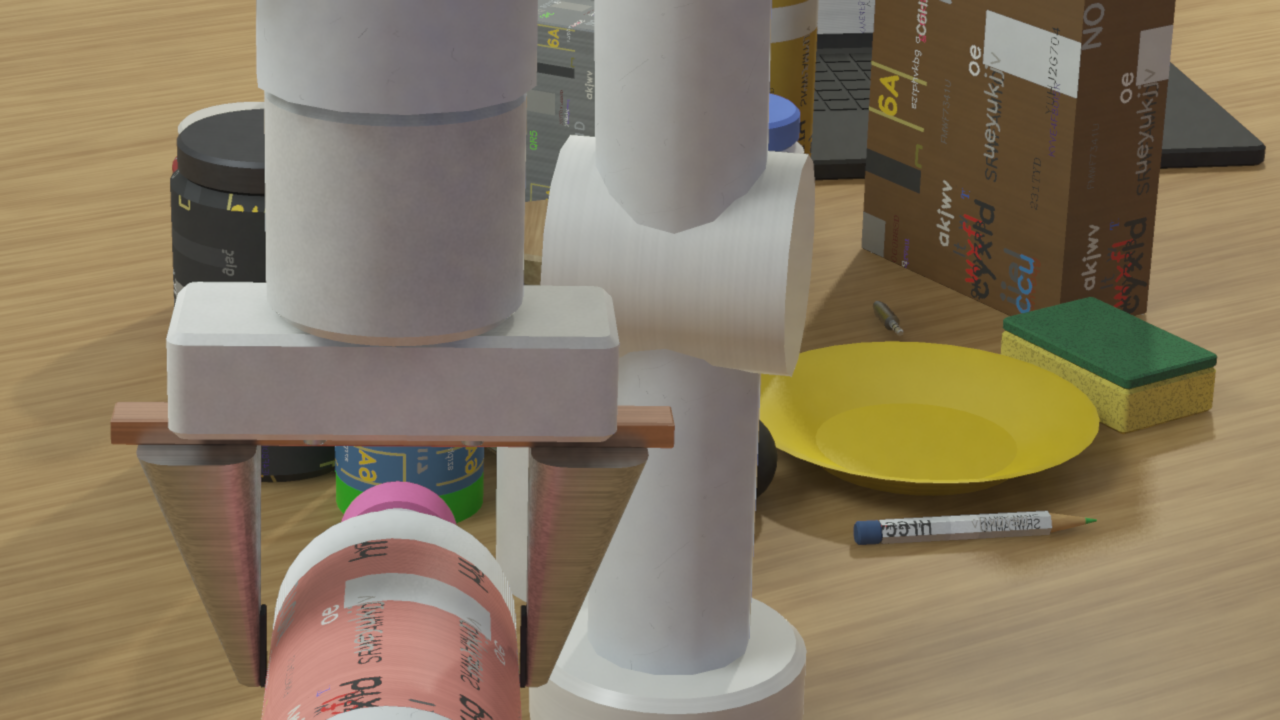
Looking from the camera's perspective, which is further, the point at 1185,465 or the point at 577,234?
the point at 1185,465

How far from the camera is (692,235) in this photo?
104.8cm

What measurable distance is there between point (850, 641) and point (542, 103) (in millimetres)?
322

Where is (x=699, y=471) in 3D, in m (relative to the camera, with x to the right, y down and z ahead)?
(0.021, 0.039, 1.086)

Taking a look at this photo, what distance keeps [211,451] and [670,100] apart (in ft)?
1.246

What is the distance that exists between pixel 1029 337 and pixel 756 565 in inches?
9.47

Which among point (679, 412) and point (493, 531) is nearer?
point (679, 412)

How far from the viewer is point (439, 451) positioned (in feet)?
4.243

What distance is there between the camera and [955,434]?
1.402 m

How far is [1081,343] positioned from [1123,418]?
0.048 metres

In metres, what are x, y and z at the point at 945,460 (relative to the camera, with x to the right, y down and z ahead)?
(0.135, 0.045, 1.375)

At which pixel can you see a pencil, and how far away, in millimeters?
(963,527), 1304 millimeters

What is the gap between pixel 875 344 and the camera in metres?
1.456

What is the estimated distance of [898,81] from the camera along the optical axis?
1.585m

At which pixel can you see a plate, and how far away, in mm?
[925, 416], 1421 mm

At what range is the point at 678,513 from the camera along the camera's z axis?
1.092 m

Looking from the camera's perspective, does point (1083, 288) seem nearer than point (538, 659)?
No

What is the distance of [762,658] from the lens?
3.706ft

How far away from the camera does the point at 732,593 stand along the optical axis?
1.114m
